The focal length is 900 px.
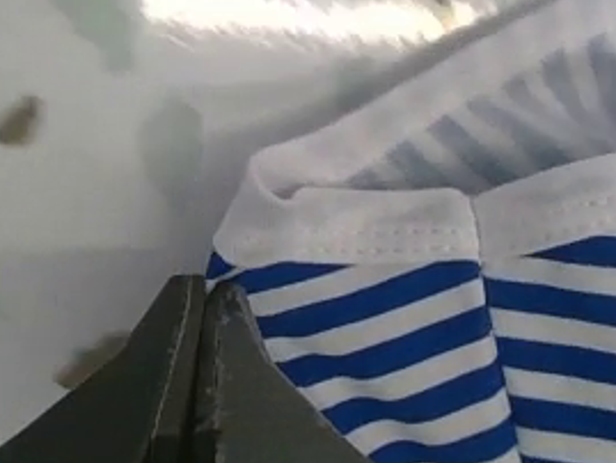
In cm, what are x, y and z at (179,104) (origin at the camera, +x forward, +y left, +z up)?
(15.8, 2.3, 2.3)

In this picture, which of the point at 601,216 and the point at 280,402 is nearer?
the point at 280,402

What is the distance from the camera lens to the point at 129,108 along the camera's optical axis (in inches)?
6.14

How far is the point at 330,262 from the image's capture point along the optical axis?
0.162 meters

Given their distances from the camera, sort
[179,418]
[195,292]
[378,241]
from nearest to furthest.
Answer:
[179,418] → [195,292] → [378,241]

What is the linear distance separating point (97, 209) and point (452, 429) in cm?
7.9

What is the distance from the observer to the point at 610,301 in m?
0.171

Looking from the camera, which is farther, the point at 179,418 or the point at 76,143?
the point at 76,143

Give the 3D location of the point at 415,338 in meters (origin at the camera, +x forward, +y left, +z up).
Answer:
(0.169, -0.020, -0.019)

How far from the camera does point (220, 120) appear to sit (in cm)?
16.1

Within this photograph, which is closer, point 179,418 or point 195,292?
point 179,418

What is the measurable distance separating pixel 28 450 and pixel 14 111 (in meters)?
0.084

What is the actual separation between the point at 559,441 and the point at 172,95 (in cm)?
10.1

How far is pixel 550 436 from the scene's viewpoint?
0.181m

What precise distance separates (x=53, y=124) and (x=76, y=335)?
1.52 inches

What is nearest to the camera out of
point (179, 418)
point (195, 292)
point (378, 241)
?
point (179, 418)

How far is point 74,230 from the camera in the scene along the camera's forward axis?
15.8 centimetres

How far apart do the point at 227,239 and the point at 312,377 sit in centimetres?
3.1

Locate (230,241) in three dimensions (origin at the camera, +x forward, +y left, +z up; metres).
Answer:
(0.160, 0.014, -0.002)

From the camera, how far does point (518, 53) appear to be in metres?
0.170

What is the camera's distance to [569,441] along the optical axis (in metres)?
0.181

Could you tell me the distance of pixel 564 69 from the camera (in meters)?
0.173

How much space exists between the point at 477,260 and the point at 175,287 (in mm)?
59
